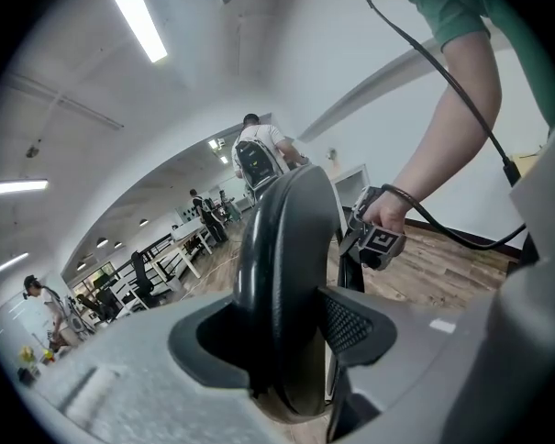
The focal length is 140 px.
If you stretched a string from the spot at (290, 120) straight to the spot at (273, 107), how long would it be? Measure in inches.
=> Roughly 19.2 inches.
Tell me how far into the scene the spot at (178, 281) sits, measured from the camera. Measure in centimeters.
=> Roughly 235.5 centimeters.
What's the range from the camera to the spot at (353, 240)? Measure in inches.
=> Roughly 12.2 inches.
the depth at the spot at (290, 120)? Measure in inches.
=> Roughly 85.3 inches.
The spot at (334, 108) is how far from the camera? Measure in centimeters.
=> Roughly 130.5 centimeters.
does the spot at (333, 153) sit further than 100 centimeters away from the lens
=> Yep.
